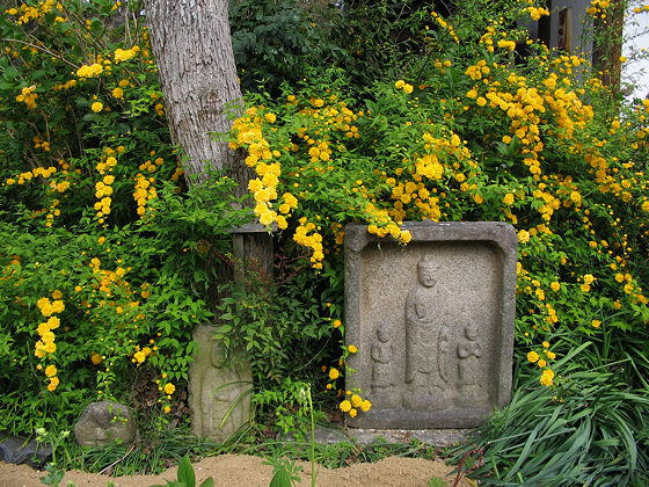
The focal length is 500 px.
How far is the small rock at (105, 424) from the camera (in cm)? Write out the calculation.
Opposite edges: (74, 426), (135, 426)
Physical size ≈ 29.7 cm
Size in pixels = 135 - 74 = 61 px
Depth = focal length * physical size / size in pixels = 500 * 29.7 / 61 = 243.4 cm
